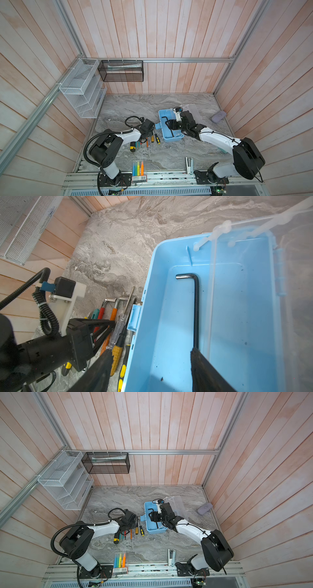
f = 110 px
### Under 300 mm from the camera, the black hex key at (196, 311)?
yes

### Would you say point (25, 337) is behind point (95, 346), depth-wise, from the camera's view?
yes

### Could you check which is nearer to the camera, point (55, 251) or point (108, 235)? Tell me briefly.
Point (108, 235) sits closer.

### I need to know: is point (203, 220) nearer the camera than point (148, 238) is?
yes

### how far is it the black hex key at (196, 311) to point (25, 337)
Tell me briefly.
roughly 756 mm

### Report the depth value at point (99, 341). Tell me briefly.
Roughly 223 mm.

